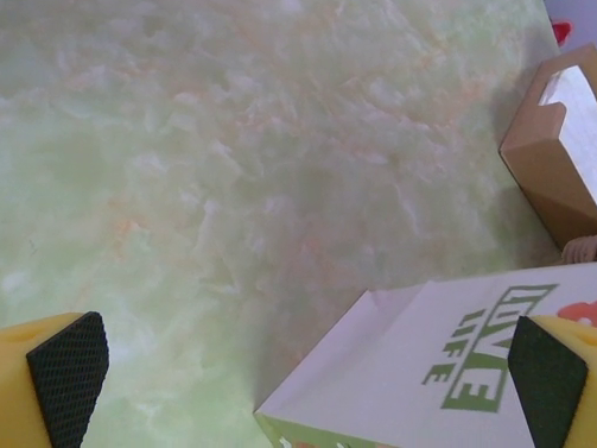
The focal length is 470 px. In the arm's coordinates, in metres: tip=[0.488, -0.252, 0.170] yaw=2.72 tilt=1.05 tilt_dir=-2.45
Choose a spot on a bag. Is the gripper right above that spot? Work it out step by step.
Bag: pixel (408, 373)
Spot straight below the gripper: (104, 327)
Gap right in the picture ≈ 0.113 m
Gap up in the picture ≈ -0.018 m
Picture right, in the arm's axes = (cos(yaw), sin(yaw)) = (cos(2.72), sin(2.72)) = (-0.912, 0.409)
Picture up, in the arm's axes = (-sin(yaw), cos(yaw)) = (-0.409, -0.912)
Move = gap right × picture right + gap up × picture up = 0.113 × (-0.912, 0.409) + (-0.018) × (-0.409, -0.912) = (-0.096, 0.063) m
New position = tip + move = (0.488, -0.252) + (-0.096, 0.063) = (0.392, -0.189) m
Length of the move = √((-0.096)² + 0.063²) = 0.115 m
Lined up (within 0.02 m)? 0.115 ≥ 0.02, so no
